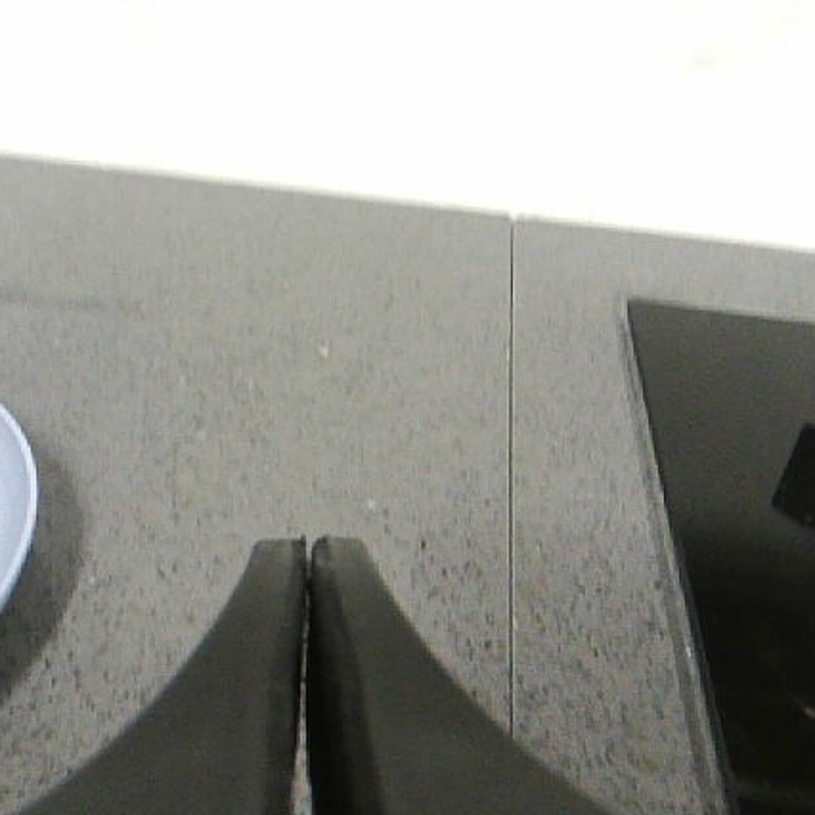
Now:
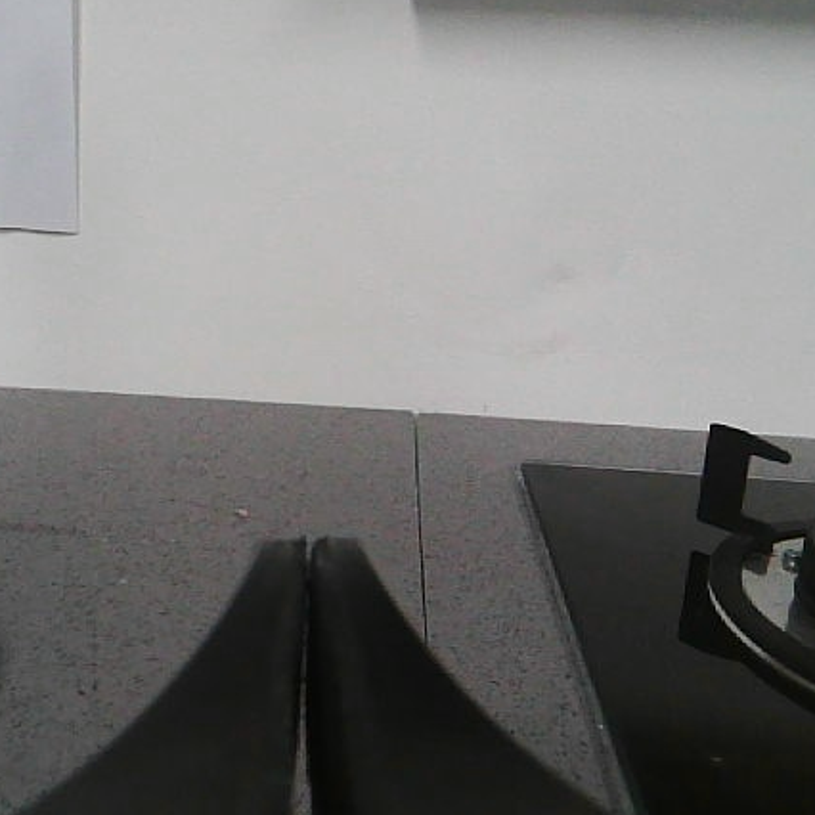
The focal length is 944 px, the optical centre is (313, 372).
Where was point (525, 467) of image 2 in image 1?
[631, 306]
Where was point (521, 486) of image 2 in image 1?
[623, 327]
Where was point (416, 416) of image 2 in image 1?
[513, 222]
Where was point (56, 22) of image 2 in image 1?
out of view
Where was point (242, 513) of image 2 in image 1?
[322, 352]
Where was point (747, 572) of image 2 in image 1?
out of view
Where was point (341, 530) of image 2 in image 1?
[427, 379]
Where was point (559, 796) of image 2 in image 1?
on the gripper
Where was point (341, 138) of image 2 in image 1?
out of view
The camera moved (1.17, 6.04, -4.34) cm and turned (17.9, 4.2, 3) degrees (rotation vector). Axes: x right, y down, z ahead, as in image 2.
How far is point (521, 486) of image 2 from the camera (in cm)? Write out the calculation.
In image 1: (623, 327)
Lens distortion: small
Without the rotation = (623, 327) rotated by (-17.9, -4.2, -3) degrees = (561, 611)
Parallax in y = 611 - 486 = 125 px
Pixels from centre = 611 - 372 = 239 px
Depth = (focal length * move down - pixels from centre * move ahead) / parallax = (944 * 6.04 - 239 * (-4.34)) / 125 = (5701.76 - (-1037.26)) / 125 = 6739.02 / 125 = 53.9 cm
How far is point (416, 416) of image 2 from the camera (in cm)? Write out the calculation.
In image 1: (513, 222)
Lens distortion: small
Without the rotation = (513, 222) rotated by (-17.9, -4.2, -3) degrees = (441, 511)
Parallax in y = 511 - 416 = 95 px
Pixels from centre = 511 - 372 = 139 px
Depth = (focal length * move down - pixels from centre * move ahead) / parallax = (944 * 6.04 - 139 * (-4.34)) / 95 = (5701.76 - (-603.26)) / 95 = 6305.02 / 95 = 66.4 cm
